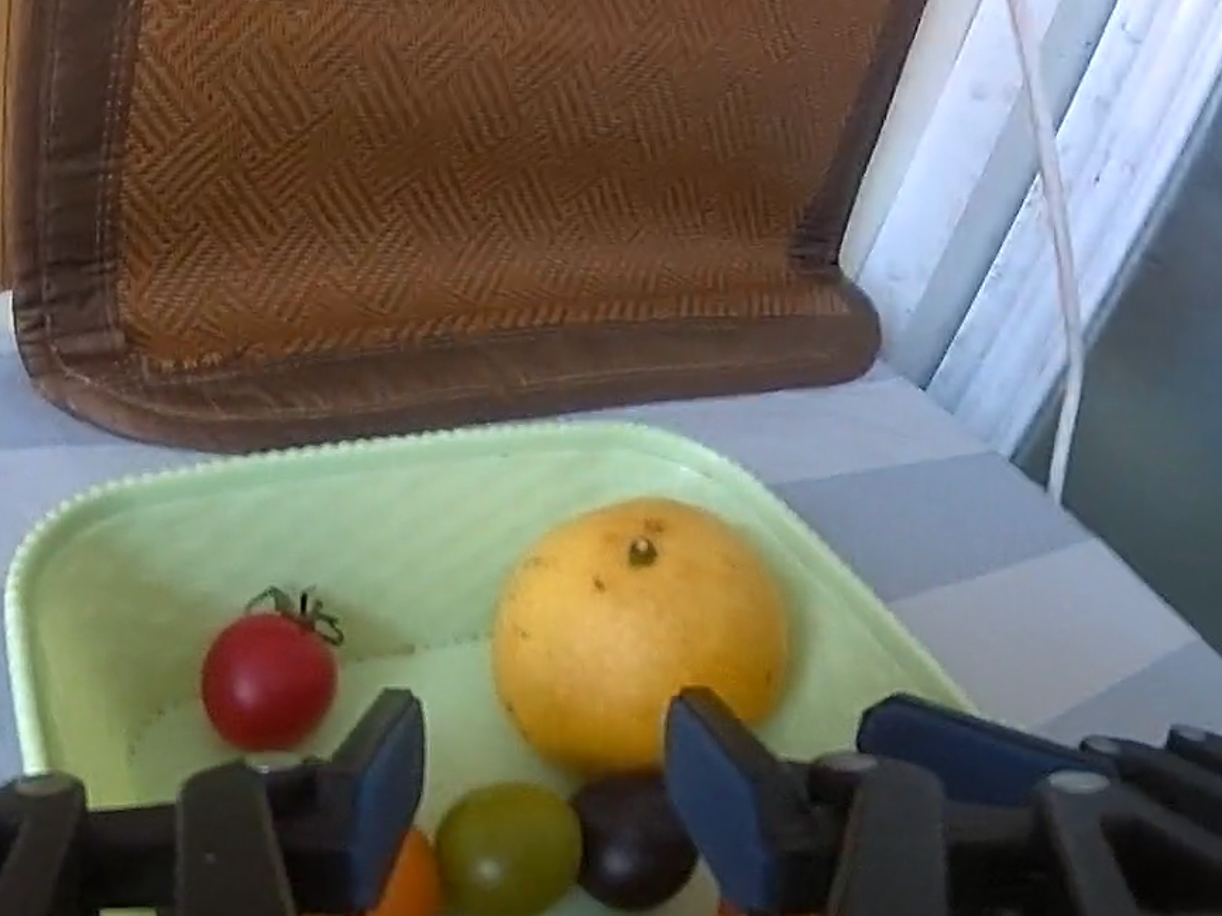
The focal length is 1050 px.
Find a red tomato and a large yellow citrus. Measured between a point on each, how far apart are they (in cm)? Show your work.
Red tomato: pixel (268, 679), depth ≈ 19.9 cm
Large yellow citrus: pixel (638, 633), depth ≈ 19.8 cm
Difference in the image plane ≈ 7.3 cm
Depth difference = 19.9 − 19.8 = 0.1 cm
Distance = √(difference in the image plane² + depth difference²) = √(7.3² + 0.1²) = 7.3 cm
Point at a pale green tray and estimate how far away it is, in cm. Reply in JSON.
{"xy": [85, 573], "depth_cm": 18.7}
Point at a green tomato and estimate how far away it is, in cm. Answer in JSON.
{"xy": [508, 851], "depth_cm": 18.1}
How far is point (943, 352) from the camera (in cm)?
56.2
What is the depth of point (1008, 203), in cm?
50.6
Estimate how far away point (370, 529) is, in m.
0.227
